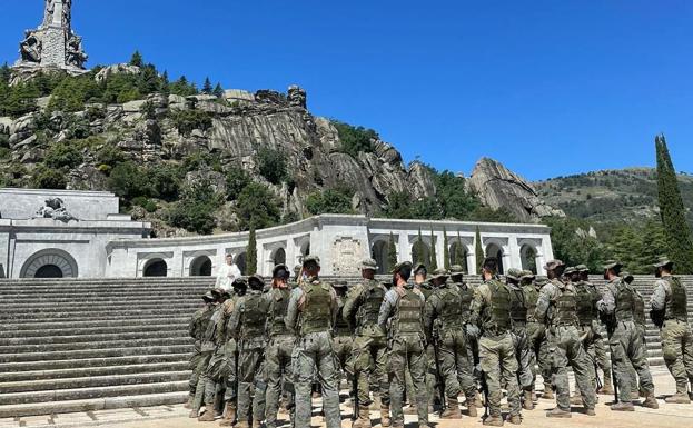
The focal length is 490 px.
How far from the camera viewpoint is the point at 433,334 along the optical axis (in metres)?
7.64

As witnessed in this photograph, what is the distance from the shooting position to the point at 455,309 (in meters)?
7.44

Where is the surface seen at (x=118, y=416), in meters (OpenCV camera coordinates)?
(-3.66, 3.25, 7.86)

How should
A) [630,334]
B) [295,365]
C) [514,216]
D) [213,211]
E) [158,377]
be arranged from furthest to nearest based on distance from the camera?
1. [514,216]
2. [213,211]
3. [158,377]
4. [630,334]
5. [295,365]

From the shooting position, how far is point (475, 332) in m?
7.91

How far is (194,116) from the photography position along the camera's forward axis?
6994 centimetres

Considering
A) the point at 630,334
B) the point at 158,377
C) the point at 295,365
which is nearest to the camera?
the point at 295,365

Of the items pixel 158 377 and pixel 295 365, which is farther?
pixel 158 377

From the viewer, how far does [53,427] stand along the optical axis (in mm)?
6941

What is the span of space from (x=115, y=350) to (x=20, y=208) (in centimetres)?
3171

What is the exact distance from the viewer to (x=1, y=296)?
15.1m

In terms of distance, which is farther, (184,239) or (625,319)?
(184,239)

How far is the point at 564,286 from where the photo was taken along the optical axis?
765 cm

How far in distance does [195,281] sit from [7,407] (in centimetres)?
1154

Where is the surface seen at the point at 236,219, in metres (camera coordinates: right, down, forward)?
(-12.37, 0.62, 55.03)

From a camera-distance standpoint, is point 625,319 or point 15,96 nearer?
point 625,319

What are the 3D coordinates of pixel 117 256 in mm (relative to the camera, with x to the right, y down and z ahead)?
(-16148, 2979, 34531)

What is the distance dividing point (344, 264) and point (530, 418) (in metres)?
24.4

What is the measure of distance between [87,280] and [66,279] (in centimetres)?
75

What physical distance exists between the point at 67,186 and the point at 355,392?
56.8 m

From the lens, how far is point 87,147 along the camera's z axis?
60969 millimetres

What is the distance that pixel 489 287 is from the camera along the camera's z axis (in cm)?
735

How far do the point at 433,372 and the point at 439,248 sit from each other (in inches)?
1171
